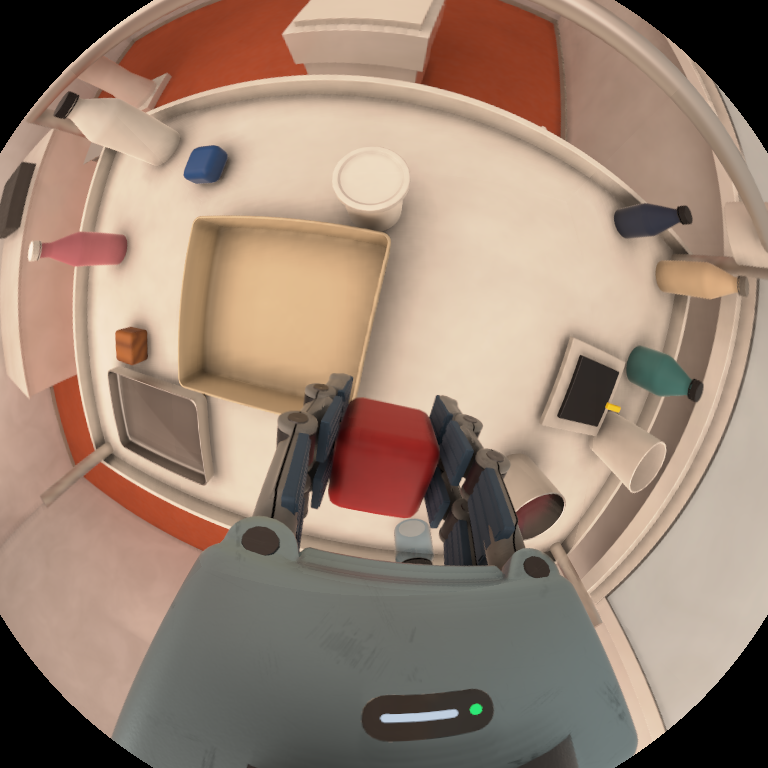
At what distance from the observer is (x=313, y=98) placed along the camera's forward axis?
199mm

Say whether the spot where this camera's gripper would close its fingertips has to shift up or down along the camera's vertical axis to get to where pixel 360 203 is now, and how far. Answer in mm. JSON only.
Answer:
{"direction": "up", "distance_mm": 173}

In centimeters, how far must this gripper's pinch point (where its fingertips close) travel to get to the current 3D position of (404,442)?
2.9

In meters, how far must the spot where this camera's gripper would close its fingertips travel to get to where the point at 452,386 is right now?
0.200

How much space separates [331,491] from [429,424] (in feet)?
0.203

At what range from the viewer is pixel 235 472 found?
37.5 cm

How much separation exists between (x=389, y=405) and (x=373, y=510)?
0.191ft

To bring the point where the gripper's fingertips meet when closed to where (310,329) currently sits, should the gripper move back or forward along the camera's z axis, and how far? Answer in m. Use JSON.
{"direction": "forward", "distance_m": 0.154}

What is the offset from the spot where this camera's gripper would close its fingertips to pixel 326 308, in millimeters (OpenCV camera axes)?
(-66, -114, 146)

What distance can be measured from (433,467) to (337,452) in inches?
1.77

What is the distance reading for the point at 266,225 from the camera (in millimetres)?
239

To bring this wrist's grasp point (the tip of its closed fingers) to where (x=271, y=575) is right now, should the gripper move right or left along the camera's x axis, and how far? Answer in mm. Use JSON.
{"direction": "left", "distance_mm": 20}

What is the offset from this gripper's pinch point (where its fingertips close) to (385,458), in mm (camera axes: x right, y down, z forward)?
(-1, 4, -30)

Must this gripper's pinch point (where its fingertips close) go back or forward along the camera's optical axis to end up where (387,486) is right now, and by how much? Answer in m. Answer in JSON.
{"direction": "back", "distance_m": 0.024}

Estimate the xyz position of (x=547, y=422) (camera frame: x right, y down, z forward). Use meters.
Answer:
(0.223, 0.053, 0.320)

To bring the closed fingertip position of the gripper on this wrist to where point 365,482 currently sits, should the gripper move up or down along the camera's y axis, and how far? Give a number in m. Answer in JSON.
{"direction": "down", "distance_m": 0.017}

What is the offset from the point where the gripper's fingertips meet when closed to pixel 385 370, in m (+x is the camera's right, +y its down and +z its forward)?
(0.000, -0.045, 0.173)

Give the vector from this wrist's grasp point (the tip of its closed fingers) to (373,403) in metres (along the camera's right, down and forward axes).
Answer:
(-0.007, -0.018, 0.003)

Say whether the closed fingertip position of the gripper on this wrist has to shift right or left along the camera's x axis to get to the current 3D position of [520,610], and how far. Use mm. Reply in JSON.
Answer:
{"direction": "right", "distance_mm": 25}

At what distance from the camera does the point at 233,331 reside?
29.9cm
